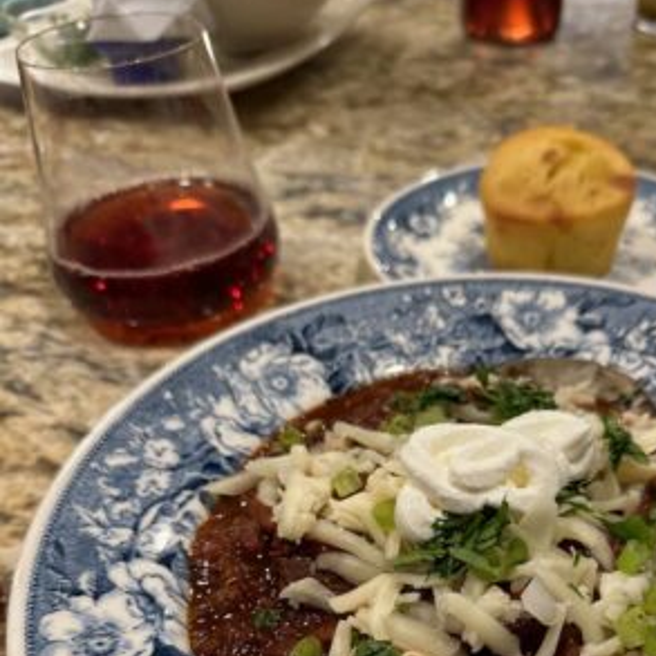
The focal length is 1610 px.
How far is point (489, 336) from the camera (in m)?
0.582
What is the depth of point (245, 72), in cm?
78.0
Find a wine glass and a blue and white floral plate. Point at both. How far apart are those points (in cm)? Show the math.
Wine glass: pixel (146, 177), depth ≈ 62.5 cm
Blue and white floral plate: pixel (643, 251), depth ≈ 66.4 cm
Offset across the image ≈ 20.0 cm
Depth offset = 66.4 − 62.5 = 3.9 cm
Total distance = √(offset across the image² + depth offset²) = √(20.0² + 3.9²) = 20.4 cm
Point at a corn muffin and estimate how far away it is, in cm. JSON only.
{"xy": [556, 200], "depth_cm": 62.9}
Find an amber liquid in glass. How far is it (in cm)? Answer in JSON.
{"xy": [166, 258], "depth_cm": 59.6}
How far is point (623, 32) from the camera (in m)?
0.891
